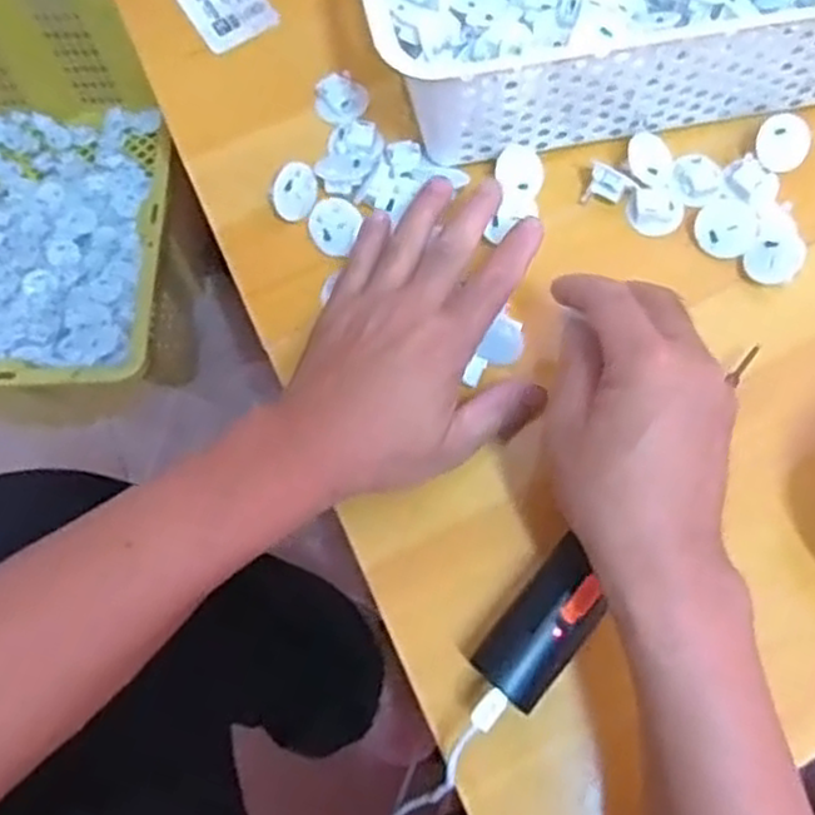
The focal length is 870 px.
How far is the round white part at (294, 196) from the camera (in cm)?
49.8
